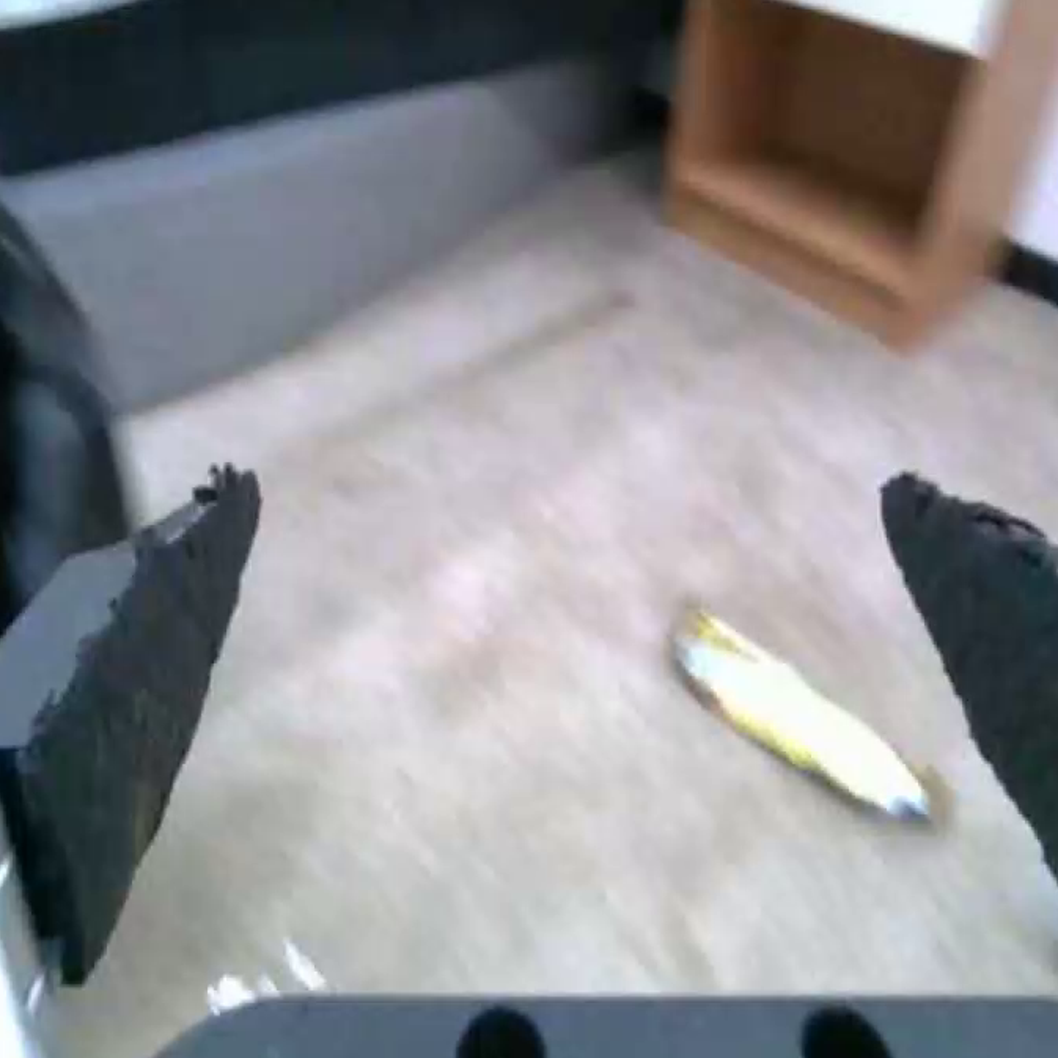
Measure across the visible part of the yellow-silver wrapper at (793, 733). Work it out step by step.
Actual span ≈ 5.4 cm
Endpoints: (777, 756), (821, 693)
Apparent span = sqrt((821 - 777)^2 + (756 - 693)^2) = 77 px
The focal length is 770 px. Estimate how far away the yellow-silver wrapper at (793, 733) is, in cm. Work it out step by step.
Distance = focal length * actual span / apparent span = 770 * 5.4 / 77 = 54.0 cm
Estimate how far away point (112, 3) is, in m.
0.64
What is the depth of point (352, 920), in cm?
46.7
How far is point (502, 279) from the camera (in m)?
1.05
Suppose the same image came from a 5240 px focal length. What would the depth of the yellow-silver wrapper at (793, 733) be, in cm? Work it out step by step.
Distance = focal length * actual span / apparent span = 5240 * 5.4 / 77 = 367.5 cm
